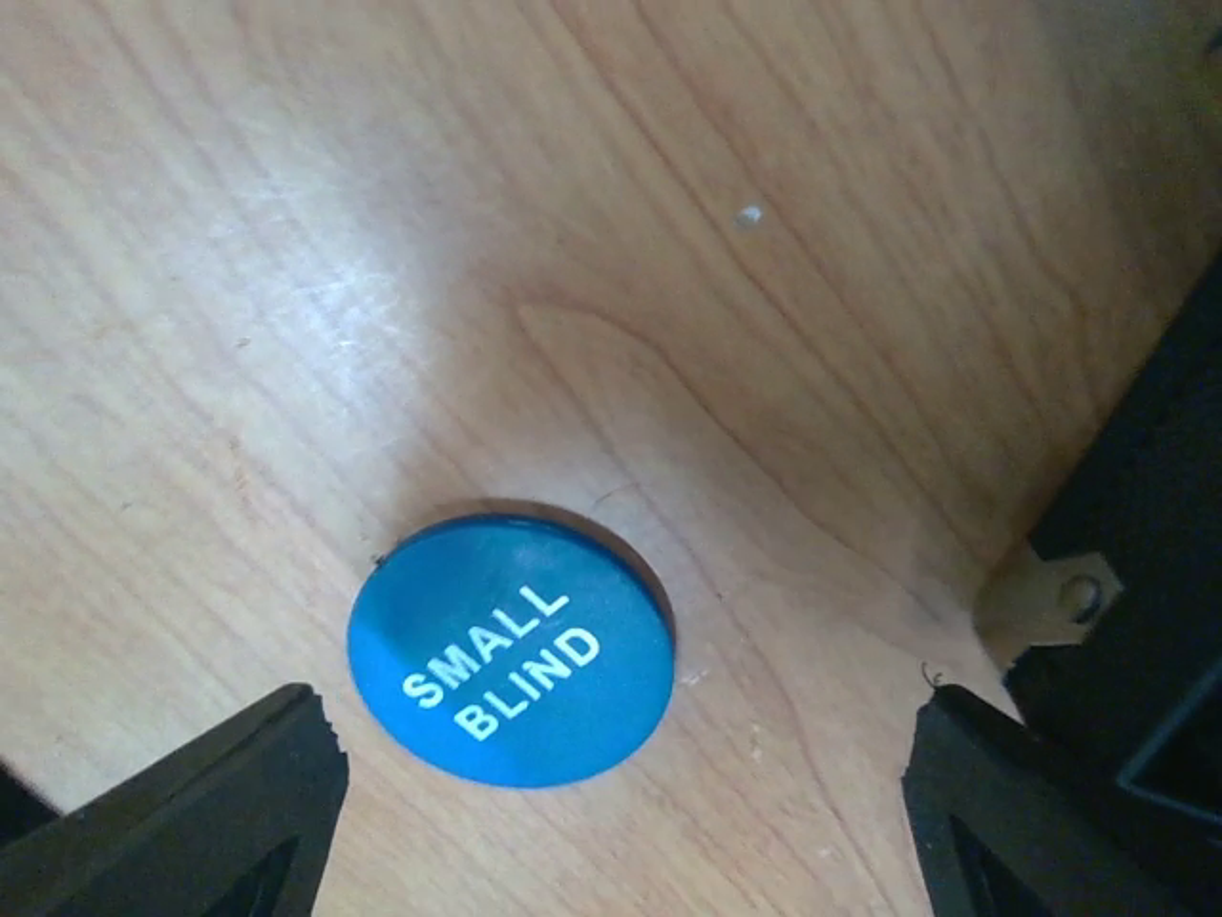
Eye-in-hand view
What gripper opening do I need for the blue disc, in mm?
Around 48 mm across.
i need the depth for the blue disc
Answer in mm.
It's about 108 mm away.
